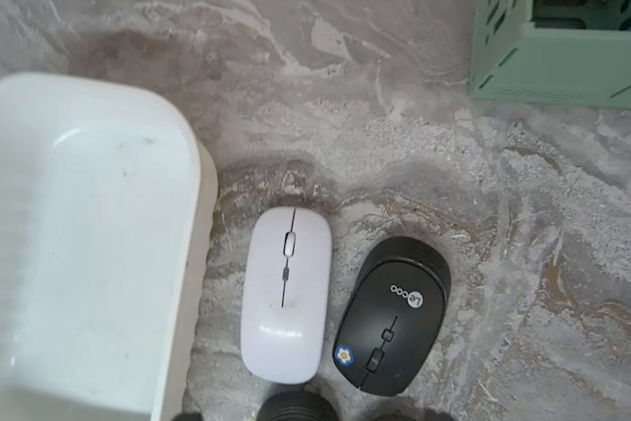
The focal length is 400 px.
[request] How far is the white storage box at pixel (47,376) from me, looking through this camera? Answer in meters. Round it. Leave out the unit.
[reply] 0.30
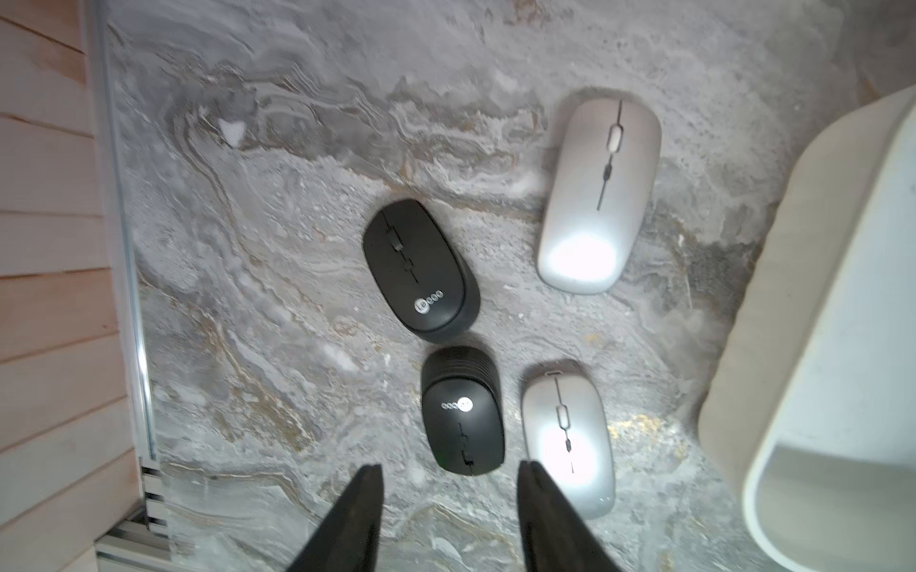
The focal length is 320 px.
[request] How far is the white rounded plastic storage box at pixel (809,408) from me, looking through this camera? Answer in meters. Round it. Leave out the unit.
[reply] 0.21
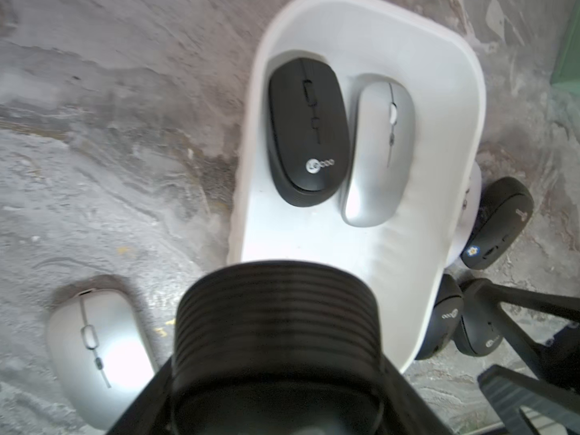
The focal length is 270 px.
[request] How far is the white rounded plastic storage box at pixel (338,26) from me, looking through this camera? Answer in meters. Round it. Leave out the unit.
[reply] 0.16
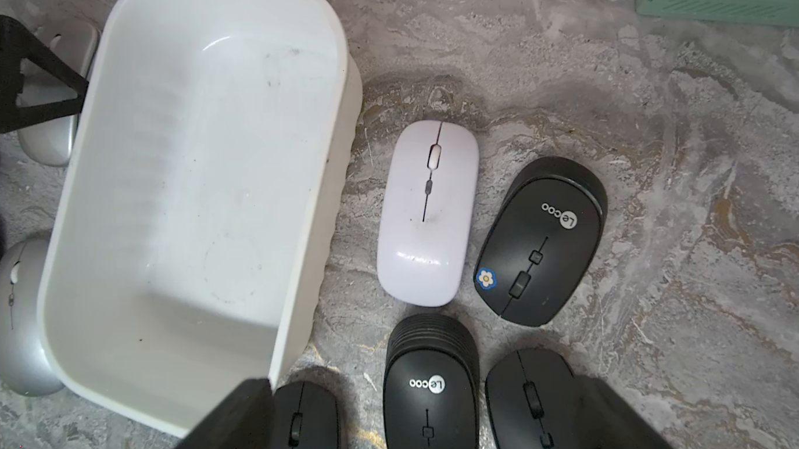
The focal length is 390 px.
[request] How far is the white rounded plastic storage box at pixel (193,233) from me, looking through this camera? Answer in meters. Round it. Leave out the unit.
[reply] 0.29
